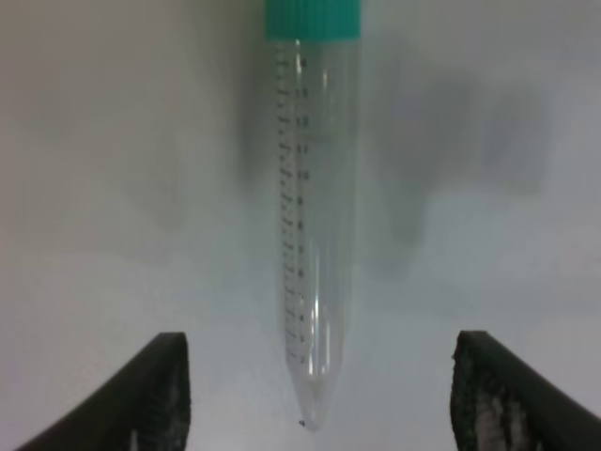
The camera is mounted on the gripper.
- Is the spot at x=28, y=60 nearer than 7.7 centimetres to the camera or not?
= no
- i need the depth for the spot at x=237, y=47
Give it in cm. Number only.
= 14.0
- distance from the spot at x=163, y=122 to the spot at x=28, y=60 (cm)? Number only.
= 3.7
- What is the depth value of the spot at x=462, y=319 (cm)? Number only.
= 15.8
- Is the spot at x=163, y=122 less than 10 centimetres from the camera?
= no
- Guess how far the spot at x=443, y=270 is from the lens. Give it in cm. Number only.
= 15.4
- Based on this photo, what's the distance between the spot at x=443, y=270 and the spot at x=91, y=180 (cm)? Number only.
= 9.8
